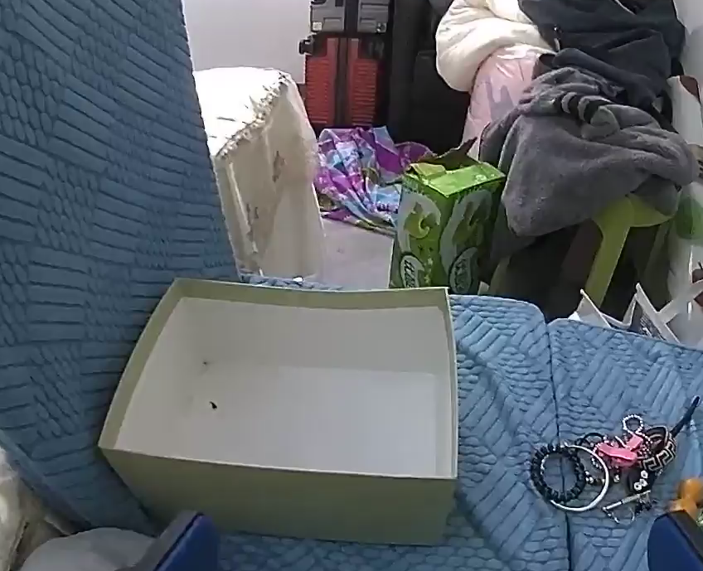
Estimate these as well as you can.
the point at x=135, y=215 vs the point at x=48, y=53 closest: point at x=48, y=53
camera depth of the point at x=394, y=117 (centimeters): 161
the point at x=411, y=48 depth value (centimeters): 146
